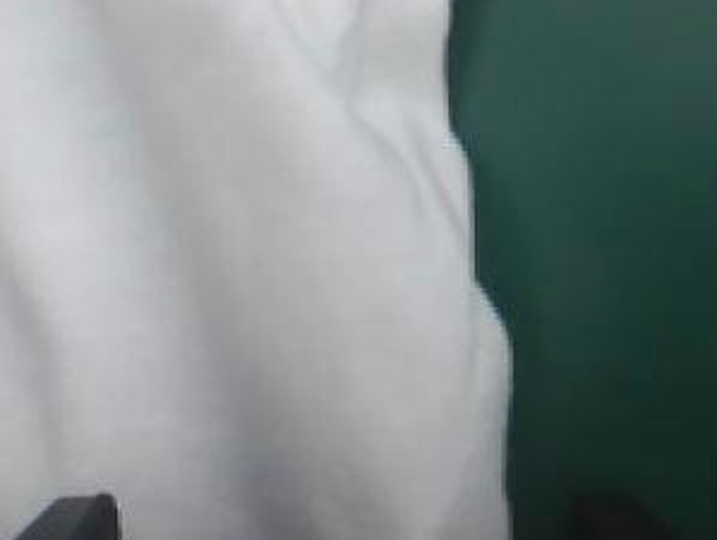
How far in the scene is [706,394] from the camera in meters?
0.127

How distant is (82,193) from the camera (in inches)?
5.28

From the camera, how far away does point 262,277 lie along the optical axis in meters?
0.126

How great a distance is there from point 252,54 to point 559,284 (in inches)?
1.63

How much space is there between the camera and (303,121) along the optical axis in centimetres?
12.2

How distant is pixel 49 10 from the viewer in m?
0.135

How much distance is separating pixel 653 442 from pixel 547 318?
1.7 centimetres

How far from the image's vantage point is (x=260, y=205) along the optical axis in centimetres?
12.6

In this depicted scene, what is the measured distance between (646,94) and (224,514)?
0.065m

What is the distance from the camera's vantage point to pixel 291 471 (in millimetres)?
128

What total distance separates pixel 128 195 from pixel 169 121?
1.0cm

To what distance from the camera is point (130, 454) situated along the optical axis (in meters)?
0.133

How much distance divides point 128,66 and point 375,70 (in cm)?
2.8

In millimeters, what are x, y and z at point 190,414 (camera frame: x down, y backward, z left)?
(16, -133, 19)

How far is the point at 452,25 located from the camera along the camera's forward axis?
131 mm

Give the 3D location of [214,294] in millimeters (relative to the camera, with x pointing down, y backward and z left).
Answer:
(3, -130, 16)

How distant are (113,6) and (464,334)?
0.053 meters

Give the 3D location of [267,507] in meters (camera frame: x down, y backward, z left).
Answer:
(0.026, -0.131, 0.010)
